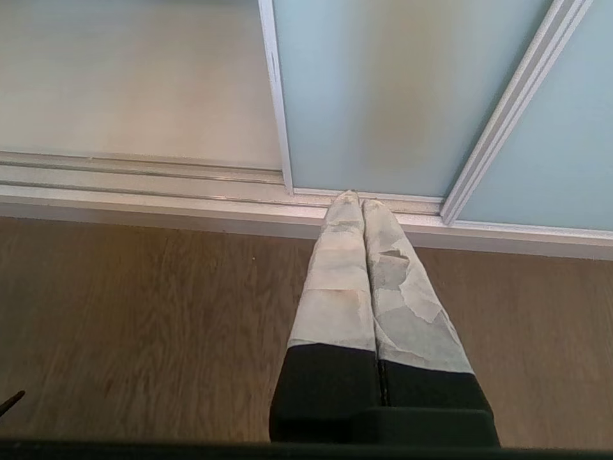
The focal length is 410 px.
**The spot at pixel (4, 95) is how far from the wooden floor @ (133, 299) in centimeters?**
Approximately 50.5 centimeters.

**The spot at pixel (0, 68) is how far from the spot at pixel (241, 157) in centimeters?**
Approximately 56.2 centimeters.

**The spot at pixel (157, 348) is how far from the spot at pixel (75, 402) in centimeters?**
Approximately 14.4 centimeters.

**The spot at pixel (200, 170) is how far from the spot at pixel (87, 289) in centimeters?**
Approximately 28.9 centimeters.

